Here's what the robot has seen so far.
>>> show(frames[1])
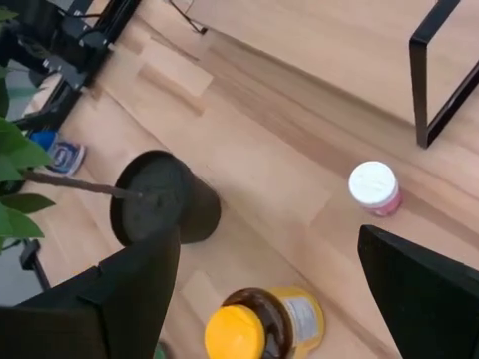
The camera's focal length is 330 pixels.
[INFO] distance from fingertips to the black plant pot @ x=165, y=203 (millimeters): 288
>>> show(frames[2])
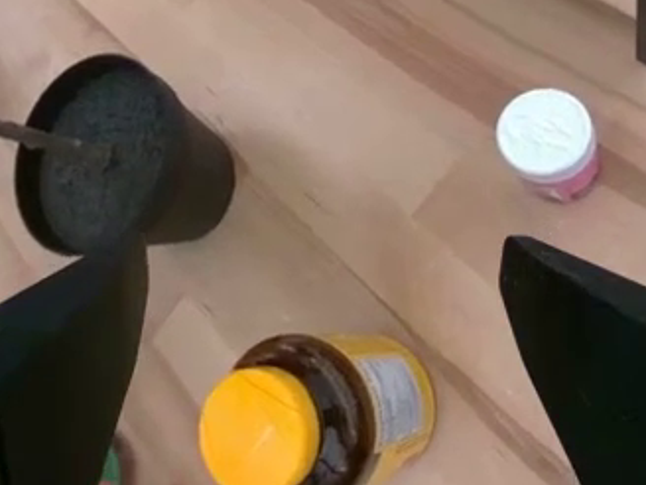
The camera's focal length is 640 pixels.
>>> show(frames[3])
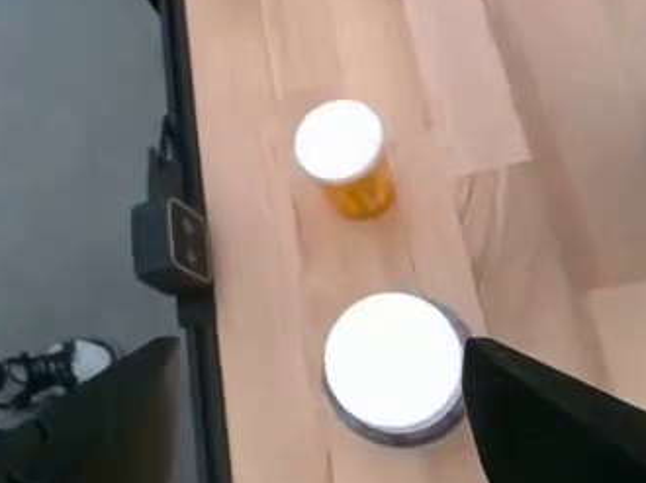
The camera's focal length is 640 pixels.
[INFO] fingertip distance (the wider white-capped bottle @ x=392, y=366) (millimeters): 127
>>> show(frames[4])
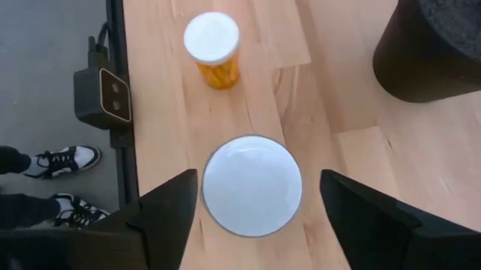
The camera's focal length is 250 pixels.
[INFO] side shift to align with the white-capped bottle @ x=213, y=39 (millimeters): left 32
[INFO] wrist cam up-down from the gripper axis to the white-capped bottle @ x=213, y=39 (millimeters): up 60
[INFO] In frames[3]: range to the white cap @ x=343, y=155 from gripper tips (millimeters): 219
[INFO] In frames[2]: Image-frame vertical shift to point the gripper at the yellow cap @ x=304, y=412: down
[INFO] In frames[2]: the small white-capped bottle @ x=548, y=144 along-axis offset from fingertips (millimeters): 157
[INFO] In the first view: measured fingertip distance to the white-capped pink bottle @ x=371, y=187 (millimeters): 193
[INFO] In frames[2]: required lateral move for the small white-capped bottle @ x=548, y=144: right
